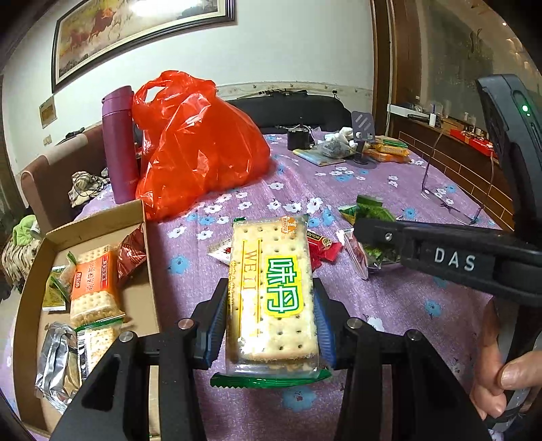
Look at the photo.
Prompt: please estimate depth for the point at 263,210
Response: ~29.0 cm

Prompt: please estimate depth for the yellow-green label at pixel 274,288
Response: ~10.7 cm

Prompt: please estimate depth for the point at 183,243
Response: ~24.2 cm

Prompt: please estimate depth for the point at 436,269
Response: ~6.2 cm

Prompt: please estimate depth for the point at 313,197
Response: ~28.4 cm

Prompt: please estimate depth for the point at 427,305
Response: ~15.4 cm

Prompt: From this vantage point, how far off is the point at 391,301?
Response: ~16.6 cm

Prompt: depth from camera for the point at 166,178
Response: ~27.0 cm

